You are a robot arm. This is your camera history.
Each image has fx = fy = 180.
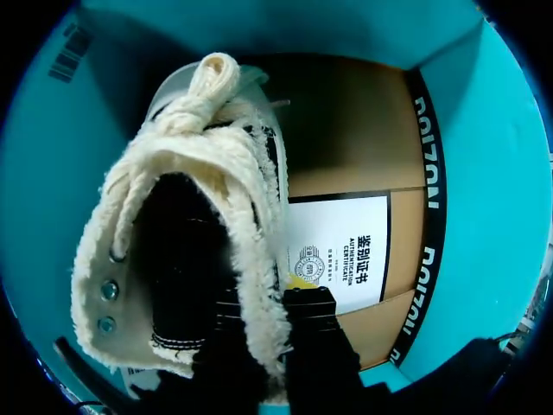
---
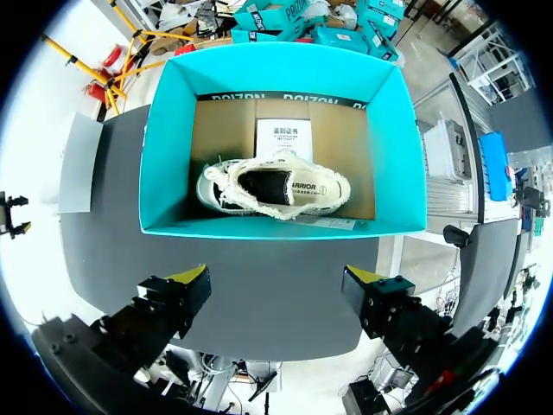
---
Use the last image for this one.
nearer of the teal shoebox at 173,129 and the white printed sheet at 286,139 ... the teal shoebox
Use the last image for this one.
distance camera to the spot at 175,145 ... 276 mm
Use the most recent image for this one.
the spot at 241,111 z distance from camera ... 344 mm
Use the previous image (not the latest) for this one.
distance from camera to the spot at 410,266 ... 148 mm
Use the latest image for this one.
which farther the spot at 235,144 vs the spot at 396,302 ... the spot at 235,144
